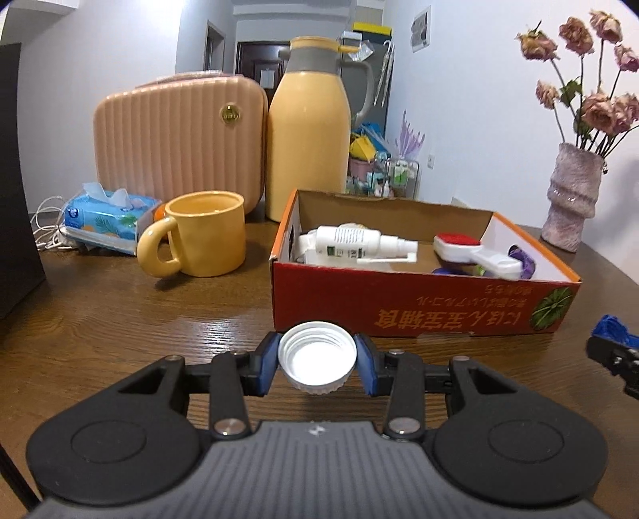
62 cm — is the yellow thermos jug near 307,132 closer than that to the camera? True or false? True
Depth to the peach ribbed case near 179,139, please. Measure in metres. 0.39 m
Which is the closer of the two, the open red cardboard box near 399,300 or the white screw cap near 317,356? The white screw cap
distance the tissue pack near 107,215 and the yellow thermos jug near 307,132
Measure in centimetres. 31 cm
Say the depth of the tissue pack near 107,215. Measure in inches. 13 in
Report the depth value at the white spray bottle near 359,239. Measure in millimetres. 270 mm
